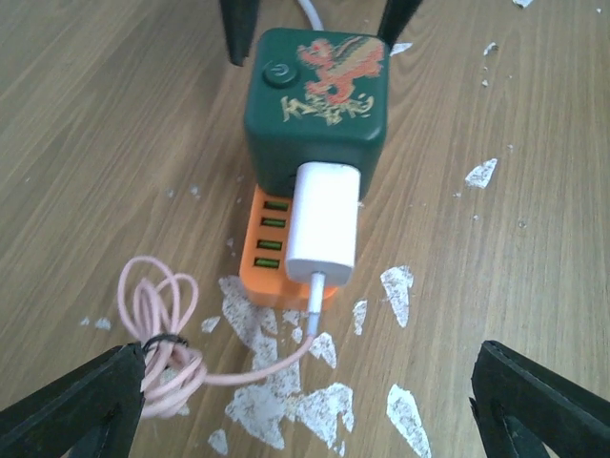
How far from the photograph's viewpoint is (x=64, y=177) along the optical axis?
0.23 metres

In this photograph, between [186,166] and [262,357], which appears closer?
[262,357]

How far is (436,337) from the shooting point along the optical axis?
200 mm

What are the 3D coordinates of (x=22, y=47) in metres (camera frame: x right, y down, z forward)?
(-0.211, -0.139, 0.277)

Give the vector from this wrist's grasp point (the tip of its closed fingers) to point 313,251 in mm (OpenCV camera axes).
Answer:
(3, -27, 44)

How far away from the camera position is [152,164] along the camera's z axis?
0.24m

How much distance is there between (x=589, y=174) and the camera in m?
0.24

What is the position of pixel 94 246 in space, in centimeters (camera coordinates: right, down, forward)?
(-12.3, 0.8, 21.8)

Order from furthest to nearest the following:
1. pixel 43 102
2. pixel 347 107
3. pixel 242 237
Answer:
pixel 43 102 > pixel 242 237 > pixel 347 107

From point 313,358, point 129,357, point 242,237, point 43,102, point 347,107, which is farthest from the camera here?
point 43,102

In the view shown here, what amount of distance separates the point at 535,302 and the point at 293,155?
0.16 meters

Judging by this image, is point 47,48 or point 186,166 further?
point 47,48

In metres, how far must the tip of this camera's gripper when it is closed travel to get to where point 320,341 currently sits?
0.11

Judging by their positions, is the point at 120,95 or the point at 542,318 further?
the point at 120,95

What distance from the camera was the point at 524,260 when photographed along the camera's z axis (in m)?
0.22

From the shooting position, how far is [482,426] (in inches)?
3.56

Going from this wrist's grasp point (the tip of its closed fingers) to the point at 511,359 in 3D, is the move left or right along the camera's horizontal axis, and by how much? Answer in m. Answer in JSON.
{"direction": "right", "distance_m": 0.044}

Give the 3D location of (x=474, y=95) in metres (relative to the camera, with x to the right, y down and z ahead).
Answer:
(0.121, -0.097, 0.263)

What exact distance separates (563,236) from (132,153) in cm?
27.4

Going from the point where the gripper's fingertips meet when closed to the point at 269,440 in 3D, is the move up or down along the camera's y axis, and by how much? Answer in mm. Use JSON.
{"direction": "down", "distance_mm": 67}

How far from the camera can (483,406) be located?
0.293 feet

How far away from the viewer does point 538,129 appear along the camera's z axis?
0.25 m

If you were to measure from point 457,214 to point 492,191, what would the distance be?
0.096 ft

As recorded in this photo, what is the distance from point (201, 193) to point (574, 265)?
0.23 m

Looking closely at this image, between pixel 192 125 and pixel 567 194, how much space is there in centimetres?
24.7

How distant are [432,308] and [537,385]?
14.1 centimetres

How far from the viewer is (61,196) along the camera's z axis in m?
0.23
